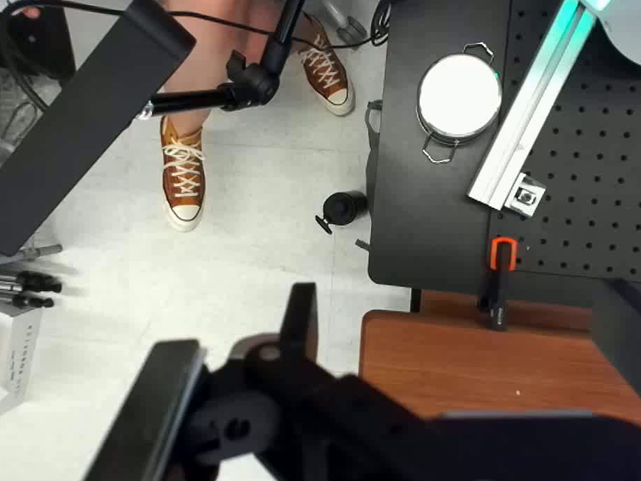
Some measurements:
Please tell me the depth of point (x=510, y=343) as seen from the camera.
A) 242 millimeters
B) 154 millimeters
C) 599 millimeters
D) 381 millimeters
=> C
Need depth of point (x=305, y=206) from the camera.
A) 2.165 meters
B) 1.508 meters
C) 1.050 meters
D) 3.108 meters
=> B
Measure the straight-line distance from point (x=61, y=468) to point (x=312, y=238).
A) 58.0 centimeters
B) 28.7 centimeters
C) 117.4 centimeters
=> C
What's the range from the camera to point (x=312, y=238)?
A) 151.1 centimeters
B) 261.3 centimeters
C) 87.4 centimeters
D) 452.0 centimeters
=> A
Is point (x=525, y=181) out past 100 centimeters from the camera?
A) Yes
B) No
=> B
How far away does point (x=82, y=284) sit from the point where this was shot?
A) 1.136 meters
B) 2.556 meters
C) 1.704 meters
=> C
